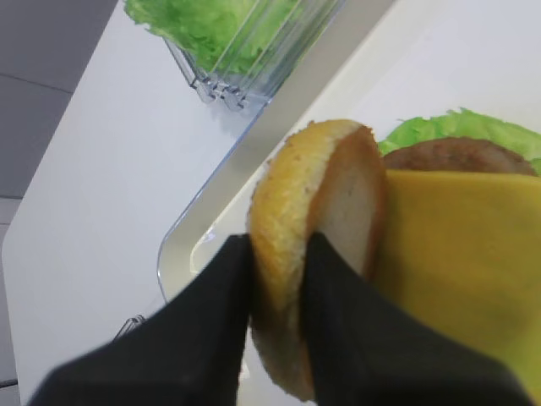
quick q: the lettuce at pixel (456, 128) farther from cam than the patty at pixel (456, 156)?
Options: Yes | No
Yes
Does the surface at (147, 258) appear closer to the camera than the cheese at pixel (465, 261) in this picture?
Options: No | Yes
No
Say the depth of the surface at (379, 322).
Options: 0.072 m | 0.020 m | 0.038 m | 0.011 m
0.072 m
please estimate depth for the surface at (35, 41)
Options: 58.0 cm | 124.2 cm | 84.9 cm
84.9 cm
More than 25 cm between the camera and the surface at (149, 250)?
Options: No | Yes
Yes
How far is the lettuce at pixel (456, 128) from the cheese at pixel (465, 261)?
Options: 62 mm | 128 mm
62 mm
